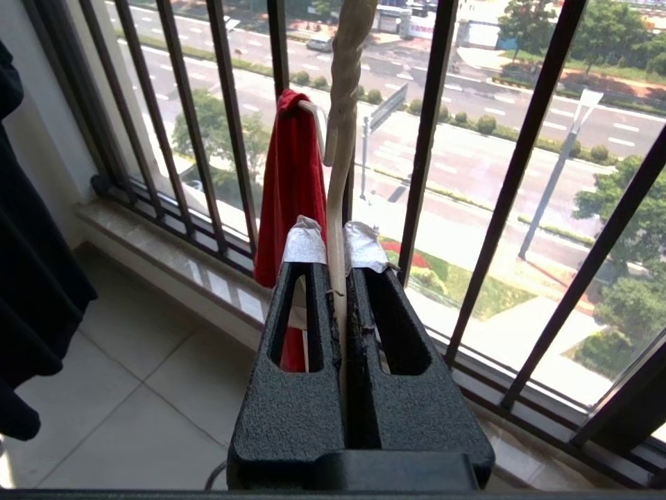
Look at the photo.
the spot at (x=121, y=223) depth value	1.43 meters
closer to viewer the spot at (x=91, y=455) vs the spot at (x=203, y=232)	the spot at (x=91, y=455)
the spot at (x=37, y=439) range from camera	1.13 meters
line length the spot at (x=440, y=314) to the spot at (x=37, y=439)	1.11 meters
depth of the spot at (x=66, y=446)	1.11 meters
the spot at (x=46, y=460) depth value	1.10 meters
